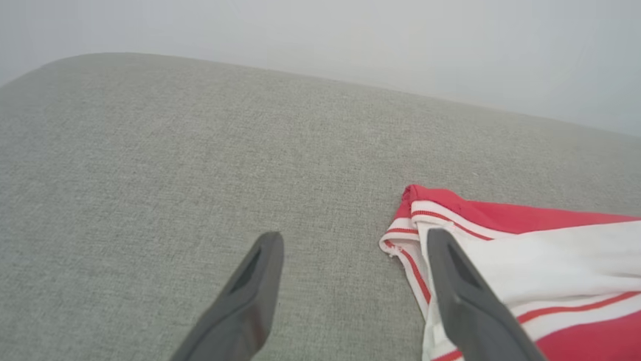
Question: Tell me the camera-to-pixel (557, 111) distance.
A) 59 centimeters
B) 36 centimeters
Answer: A) 59 centimeters

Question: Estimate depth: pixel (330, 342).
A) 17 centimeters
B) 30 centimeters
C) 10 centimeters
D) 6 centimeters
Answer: A) 17 centimeters

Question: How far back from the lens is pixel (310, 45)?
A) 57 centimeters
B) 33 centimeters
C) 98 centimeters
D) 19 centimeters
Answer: A) 57 centimeters

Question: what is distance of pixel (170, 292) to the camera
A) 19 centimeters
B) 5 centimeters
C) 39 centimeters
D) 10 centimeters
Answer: A) 19 centimeters

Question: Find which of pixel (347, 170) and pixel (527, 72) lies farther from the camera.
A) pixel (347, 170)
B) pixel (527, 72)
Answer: B) pixel (527, 72)

